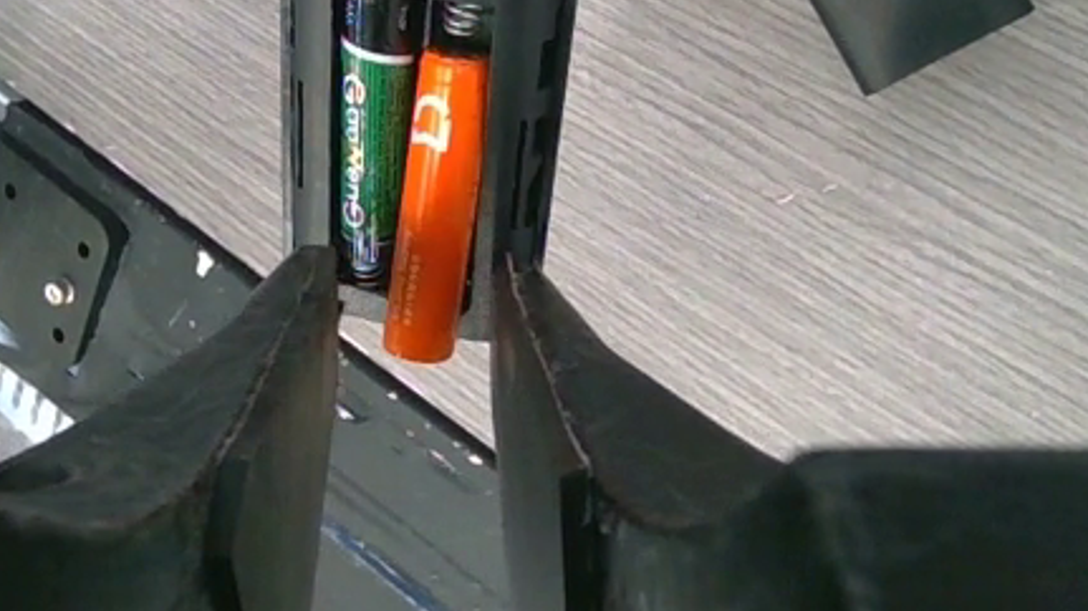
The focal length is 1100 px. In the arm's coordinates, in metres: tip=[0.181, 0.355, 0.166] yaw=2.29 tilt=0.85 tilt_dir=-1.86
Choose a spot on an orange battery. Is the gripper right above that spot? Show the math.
Orange battery: at (445, 160)
Going straight down, the gripper lands at: (411, 273)
Error right in the picture ≈ 0.007 m
Error up in the picture ≈ 0.017 m
Picture right, in the arm's axes = (cos(yaw), sin(yaw)) = (cos(2.29), sin(2.29)) = (-0.659, 0.752)
Picture up, in the arm's axes = (-sin(yaw), cos(yaw)) = (-0.752, -0.659)
Move = error right * picture right + error up * picture up = 0.007 * (-0.659, 0.752) + 0.017 * (-0.752, -0.659) = (-0.017, -0.006) m
New position = tip + move = (0.181, 0.355) + (-0.017, -0.006) = (0.164, 0.349) m
Length of the move = sqrt((-0.017)^2 + (-0.006)^2) = 0.018 m
Lined up (within 0.02 m)? 0.018 < 0.02, so yes
